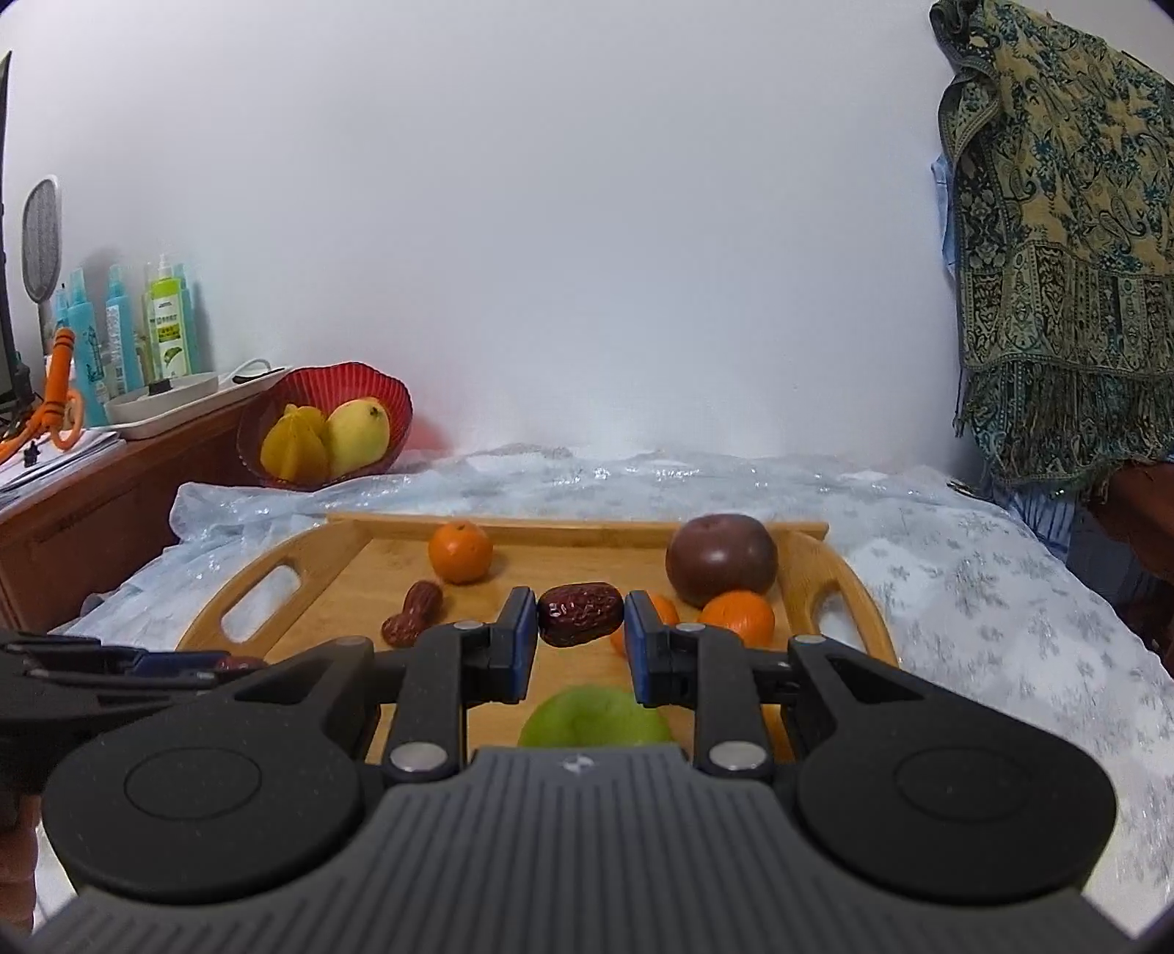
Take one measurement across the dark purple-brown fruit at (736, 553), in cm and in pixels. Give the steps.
Physical span ≈ 6.5 cm
Edges: (665, 569), (776, 545)
Span in the image = √((776 − 665)² + (569 − 545)²) = 114 px
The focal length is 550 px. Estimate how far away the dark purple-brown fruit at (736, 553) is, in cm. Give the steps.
Depth = focal length × physical span ÷ span in the image = 550 × 6.5 ÷ 114 = 31.4 cm
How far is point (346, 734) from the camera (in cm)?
6.9
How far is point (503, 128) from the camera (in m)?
0.587
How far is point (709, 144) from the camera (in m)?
0.562
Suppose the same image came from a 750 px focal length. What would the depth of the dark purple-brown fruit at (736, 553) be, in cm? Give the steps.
Depth = focal length × physical span ÷ span in the image = 750 × 6.5 ÷ 114 = 42.8 cm
